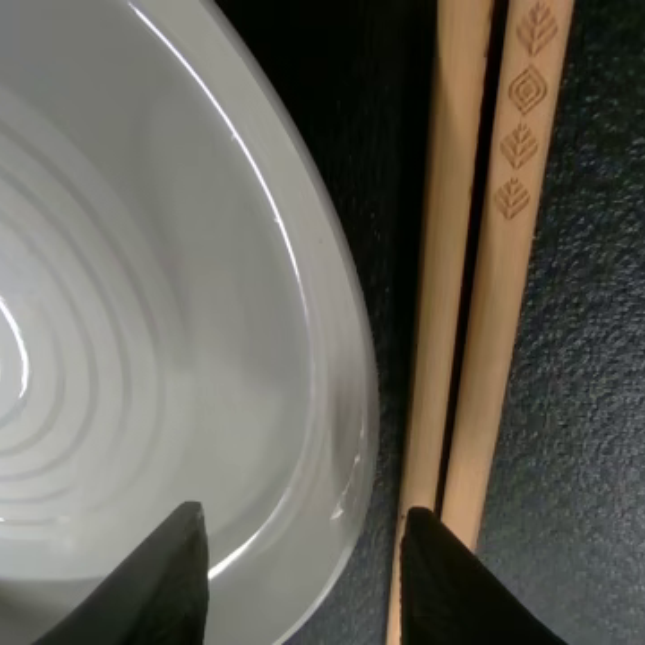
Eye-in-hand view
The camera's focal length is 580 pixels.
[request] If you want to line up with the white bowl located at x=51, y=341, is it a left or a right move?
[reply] left
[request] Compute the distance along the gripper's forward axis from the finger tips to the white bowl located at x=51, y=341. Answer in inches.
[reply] 1
